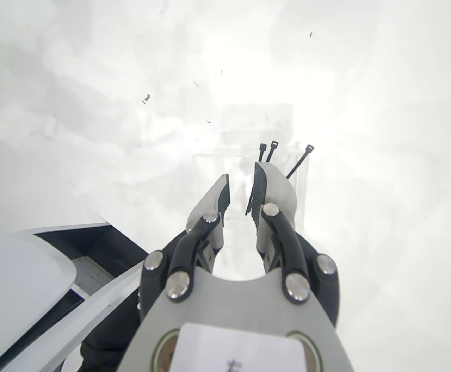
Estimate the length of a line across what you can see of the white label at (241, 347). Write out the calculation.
Real span ≈ 3.7 cm
Endpoints: (175, 347), (302, 347)
Span in pixels = 302 − 175 = 127 px
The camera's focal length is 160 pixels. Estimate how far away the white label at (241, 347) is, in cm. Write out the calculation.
Depth = focal length × real span / span in pixels = 160 × 3.7 / 127 = 4.7 cm
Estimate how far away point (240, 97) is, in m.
0.150
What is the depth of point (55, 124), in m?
0.215
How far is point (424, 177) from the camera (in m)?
0.133
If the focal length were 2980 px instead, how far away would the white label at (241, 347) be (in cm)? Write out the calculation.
Depth = focal length × real span / span in pixels = 2980 × 3.7 / 127 = 86.8 cm
